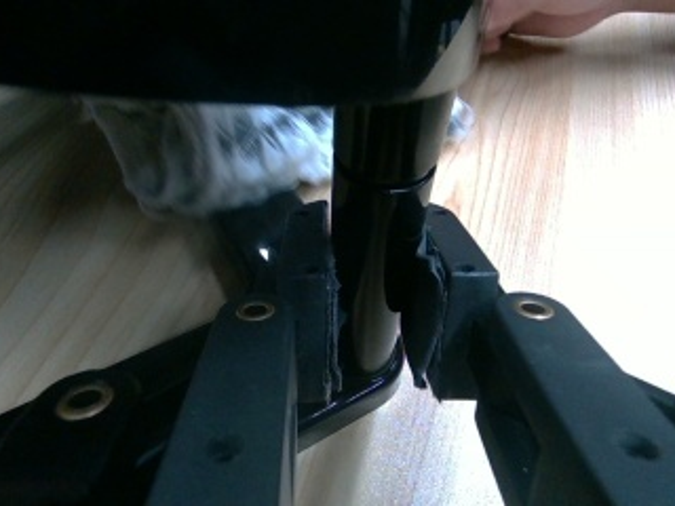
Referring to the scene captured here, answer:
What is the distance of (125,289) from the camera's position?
145mm

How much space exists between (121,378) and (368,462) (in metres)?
0.07

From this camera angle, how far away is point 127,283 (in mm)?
147

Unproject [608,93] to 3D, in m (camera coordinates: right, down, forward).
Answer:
(0.131, -0.077, 0.221)

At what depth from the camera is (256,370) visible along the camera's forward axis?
0.06m

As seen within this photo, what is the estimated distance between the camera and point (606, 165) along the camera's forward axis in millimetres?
188

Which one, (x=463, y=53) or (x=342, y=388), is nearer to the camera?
(x=463, y=53)

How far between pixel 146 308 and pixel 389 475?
8.6 centimetres

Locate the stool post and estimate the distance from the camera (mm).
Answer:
(374, 222), 81 mm

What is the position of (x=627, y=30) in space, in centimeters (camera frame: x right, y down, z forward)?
(16.7, -12.8, 26.2)

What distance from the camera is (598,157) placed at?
19.1cm

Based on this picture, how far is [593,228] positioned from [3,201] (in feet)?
0.71

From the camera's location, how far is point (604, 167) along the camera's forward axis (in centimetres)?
18.7

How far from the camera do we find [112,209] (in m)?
0.17

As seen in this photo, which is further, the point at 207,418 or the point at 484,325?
the point at 484,325

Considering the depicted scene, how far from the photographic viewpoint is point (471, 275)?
7.8cm

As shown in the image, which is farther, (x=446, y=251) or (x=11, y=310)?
(x=11, y=310)

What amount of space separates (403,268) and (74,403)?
2.31 inches
